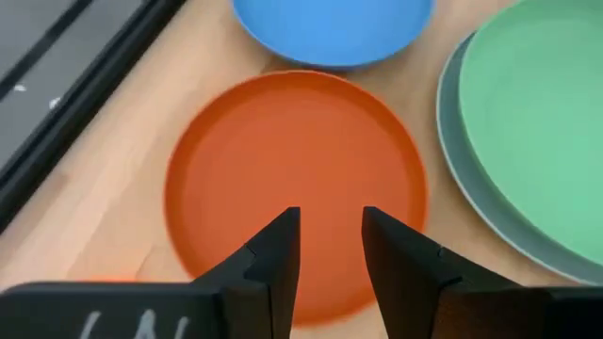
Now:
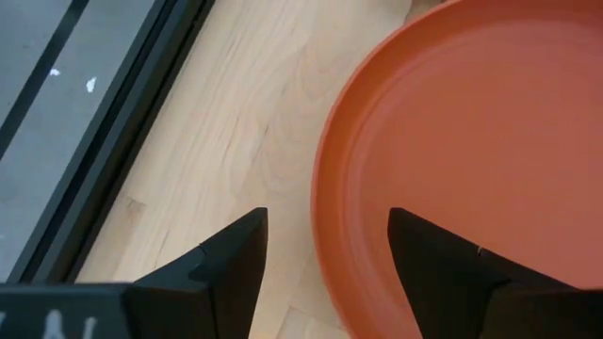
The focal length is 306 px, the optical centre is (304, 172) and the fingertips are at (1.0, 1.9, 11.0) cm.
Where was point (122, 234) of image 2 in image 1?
[52, 195]
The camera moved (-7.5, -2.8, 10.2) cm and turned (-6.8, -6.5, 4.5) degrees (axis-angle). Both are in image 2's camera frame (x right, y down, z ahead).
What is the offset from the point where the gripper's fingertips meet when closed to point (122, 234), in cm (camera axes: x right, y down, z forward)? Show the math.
In image 1: (52, 195)
Lens distortion: small
With the camera's turn undone = (52, 195) rotated by (6.8, 6.5, -4.5) degrees = (107, 175)
Disparity in y = 175 - 234 = -59 px
Pixels from centre = 175 - 172 = 3 px
Depth = (focal length * move down - pixels from centre * move ahead) / disparity = (306 * (-2.8) - 3 * 10.2) / (-59) = (-856.8 - 30.6) / (-59) = -887.4 / (-59) = 15.0 cm
Right of the camera = (x - centre x) * depth / focal length = (122 - 304) * 15.0 / 306 = -8.9 cm
Down from the camera = (y - centre y) * depth / focal length = (234 - 172) * 15.0 / 306 = 3.0 cm
From the fingertips = (right, down, depth) - fingertips = (-8.9, 3.0, 15.0) - (1.0, 1.9, 11.0) = (-9.9, 1.1, 4.0) cm
Between the fingers? no
